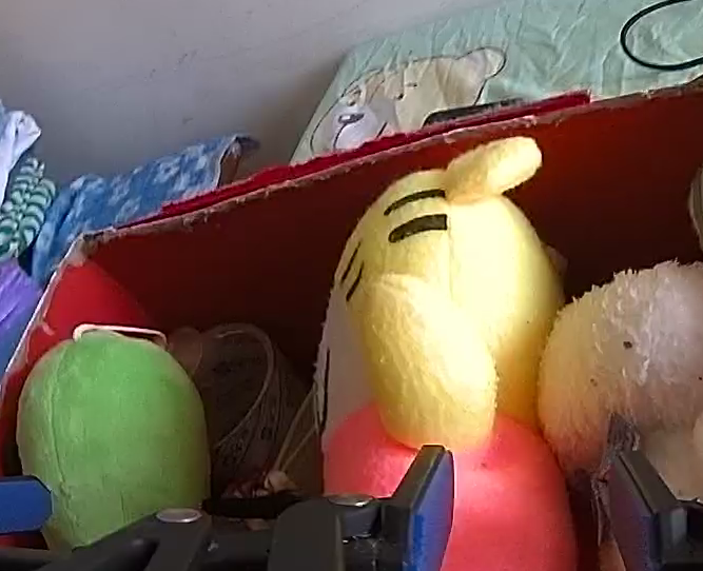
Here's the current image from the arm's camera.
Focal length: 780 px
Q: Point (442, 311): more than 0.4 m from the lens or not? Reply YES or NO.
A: NO.
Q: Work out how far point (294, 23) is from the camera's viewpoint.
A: 0.694 m.
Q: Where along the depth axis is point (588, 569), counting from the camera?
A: 0.186 m.
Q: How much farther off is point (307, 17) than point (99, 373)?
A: 0.422 m.
